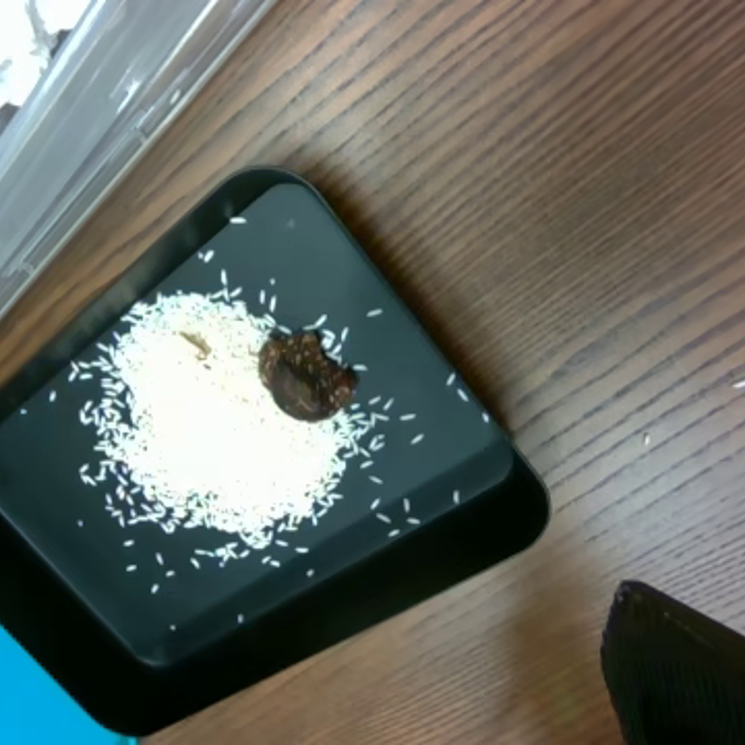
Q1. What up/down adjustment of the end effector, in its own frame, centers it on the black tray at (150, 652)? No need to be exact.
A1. It's 9 inches down.

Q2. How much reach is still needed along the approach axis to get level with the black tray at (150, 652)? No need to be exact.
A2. I'd say 8 inches.

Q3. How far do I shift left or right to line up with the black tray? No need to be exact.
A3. Best guess: 3 inches left.

